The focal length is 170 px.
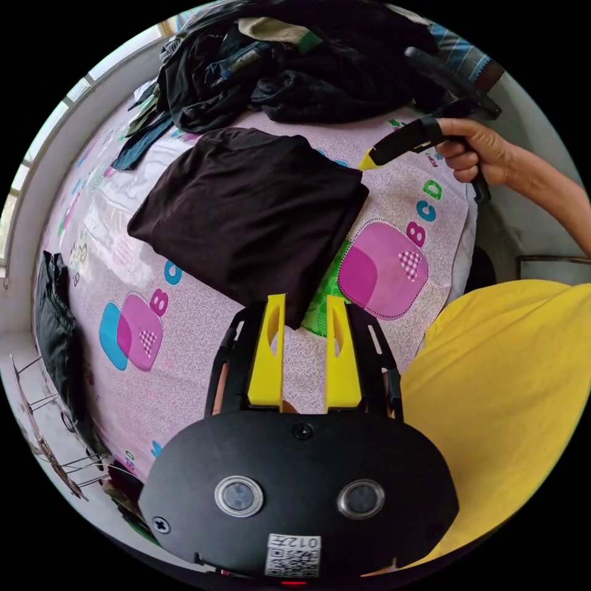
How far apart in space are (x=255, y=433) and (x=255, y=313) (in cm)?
6.9

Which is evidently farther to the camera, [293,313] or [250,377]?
[293,313]

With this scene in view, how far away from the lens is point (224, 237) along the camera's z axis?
0.23 m

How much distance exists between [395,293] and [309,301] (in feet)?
0.45

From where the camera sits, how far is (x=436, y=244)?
0.823ft

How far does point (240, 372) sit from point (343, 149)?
401 millimetres

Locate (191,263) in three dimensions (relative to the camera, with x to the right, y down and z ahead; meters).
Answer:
(-0.161, -0.057, 0.230)

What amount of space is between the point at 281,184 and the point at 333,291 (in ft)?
0.58

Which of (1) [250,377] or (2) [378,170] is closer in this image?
(1) [250,377]

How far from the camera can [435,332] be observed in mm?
225

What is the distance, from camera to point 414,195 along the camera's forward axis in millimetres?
253

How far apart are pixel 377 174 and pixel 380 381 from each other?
352 mm

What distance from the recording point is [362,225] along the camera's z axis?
0.814ft

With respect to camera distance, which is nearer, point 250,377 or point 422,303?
point 250,377

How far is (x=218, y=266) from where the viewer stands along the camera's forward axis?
22.8 cm

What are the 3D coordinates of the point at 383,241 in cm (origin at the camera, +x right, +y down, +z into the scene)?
(13.4, -9.4, 24.3)

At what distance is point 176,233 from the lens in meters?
0.22

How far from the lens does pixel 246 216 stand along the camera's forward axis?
22.5 centimetres

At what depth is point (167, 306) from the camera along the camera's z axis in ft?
0.83

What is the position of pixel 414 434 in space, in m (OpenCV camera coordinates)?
(0.041, 0.048, 0.042)

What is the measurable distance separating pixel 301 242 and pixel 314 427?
0.22 metres
